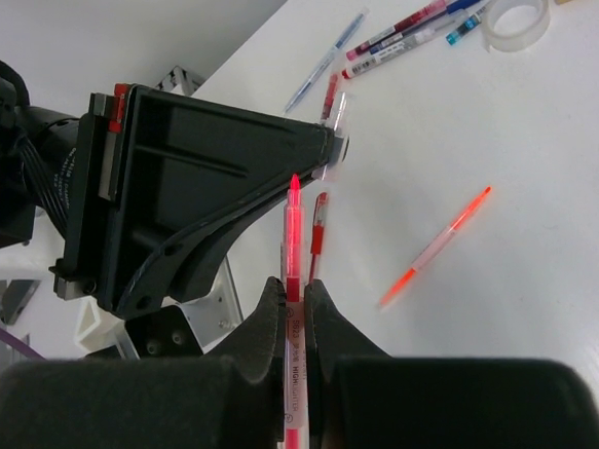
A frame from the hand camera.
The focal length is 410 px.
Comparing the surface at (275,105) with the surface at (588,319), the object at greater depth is the surface at (275,105).
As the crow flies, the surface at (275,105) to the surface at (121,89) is 35.5 cm.
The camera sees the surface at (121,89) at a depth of 16.4 cm.
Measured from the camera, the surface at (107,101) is 16.2 cm away.
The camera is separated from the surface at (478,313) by 32.0 cm.
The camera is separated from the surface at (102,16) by 57.3 cm.
